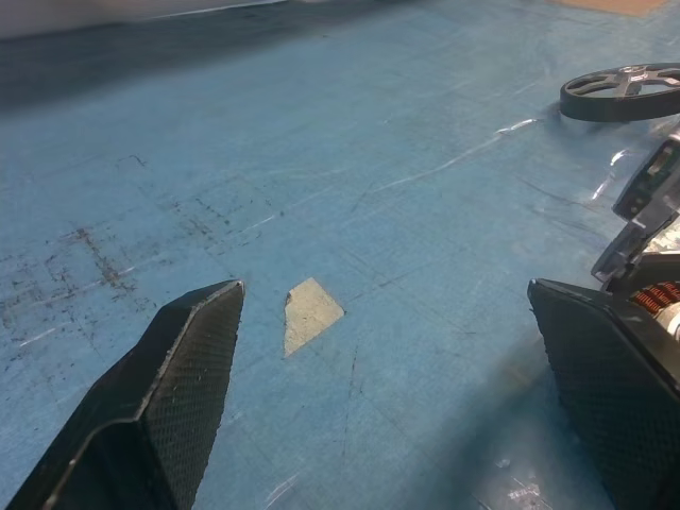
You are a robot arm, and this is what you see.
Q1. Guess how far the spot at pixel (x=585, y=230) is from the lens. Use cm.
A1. 19.9 centimetres

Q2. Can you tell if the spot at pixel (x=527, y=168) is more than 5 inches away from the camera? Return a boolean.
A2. true

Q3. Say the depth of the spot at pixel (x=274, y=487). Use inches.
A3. 4.5 inches

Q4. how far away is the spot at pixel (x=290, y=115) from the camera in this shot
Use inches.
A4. 11.3 inches

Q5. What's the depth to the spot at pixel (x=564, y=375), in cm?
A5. 8.7 centimetres

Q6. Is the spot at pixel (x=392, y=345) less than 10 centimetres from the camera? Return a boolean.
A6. false

